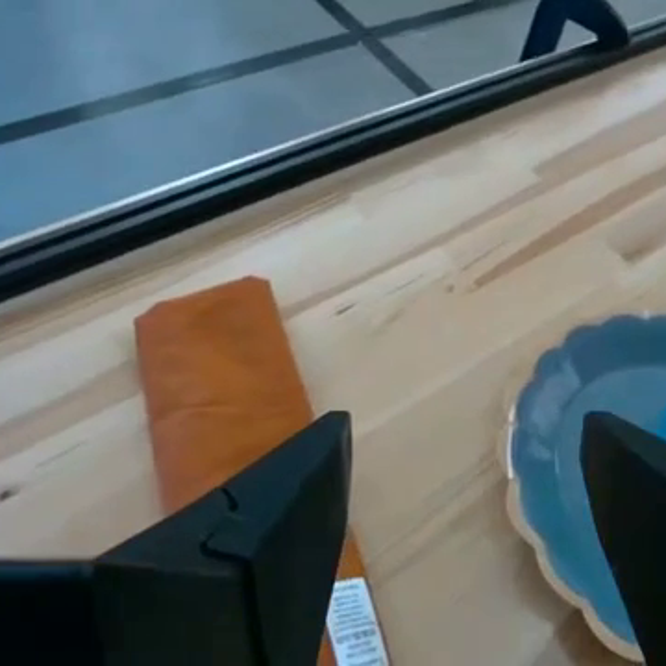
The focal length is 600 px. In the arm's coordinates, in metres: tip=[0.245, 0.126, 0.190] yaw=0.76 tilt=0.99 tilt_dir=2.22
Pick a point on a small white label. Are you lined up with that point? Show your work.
Small white label: pixel (352, 622)
Where the gripper would land, going straight down: (383, 634)
Error right in the picture ≈ -0.014 m
Error up in the picture ≈ 0.005 m
Picture right, in the arm's axes = (cos(yaw), sin(yaw)) = (cos(0.76), sin(0.76)) = (0.725, 0.689)
Picture up, in the arm's axes = (-sin(yaw), cos(yaw)) = (-0.689, 0.725)
Move = error right · picture right + error up · picture up = -0.014 · (0.725, 0.689) + 0.005 · (-0.689, 0.725) = (-0.014, -0.006) m
Goal = tip + move = (0.245, 0.126) + (-0.014, -0.006) = (0.231, 0.120) m
Distance to move = √((-0.014)² + (-0.006)²) = 0.015 m
Lined up (within 0.02 m)? 0.015 < 0.02, so yes
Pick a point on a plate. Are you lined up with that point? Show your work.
Plate: pixel (631, 363)
Where the gripper would land, going straight down: (383, 634)
Error right in the picture ≈ 0.152 m
Error up in the picture ≈ 0.162 m
Picture right, in the arm's axes = (cos(yaw), sin(yaw)) = (cos(0.76), sin(0.76)) = (0.725, 0.689)
Picture up, in the arm's axes = (-sin(yaw), cos(yaw)) = (-0.689, 0.725)
Move = error right · picture right + error up · picture up = 0.152 · (0.725, 0.689) + 0.162 · (-0.689, 0.725) = (-0.001, 0.222) m
Goal = tip + move = (0.245, 0.126) + (-0.001, 0.222) = (0.244, 0.348) m
Distance to move = √((-0.001)² + 0.222²) = 0.222 m
Lined up (within 0.02 m)? 0.222 ≥ 0.02, so no
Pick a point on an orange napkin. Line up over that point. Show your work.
Orange napkin: pixel (224, 389)
Where the gripper would land, going straight down: (383, 634)
Error right in the picture ≈ -0.086 m
Error up in the picture ≈ 0.112 m
Picture right, in the arm's axes = (cos(yaw), sin(yaw)) = (cos(0.76), sin(0.76)) = (0.725, 0.689)
Picture up, in the arm's axes = (-sin(yaw), cos(yaw)) = (-0.689, 0.725)
Move = error right · picture right + error up · picture up = -0.086 · (0.725, 0.689) + 0.112 · (-0.689, 0.725) = (-0.140, 0.022) m
Goal = tip + move = (0.245, 0.126) + (-0.140, 0.022) = (0.105, 0.148) m
Distance to move = √((-0.140)² + 0.022²) = 0.142 m
Lined up before the move (within 0.02 m)? 0.142 ≥ 0.02, so no
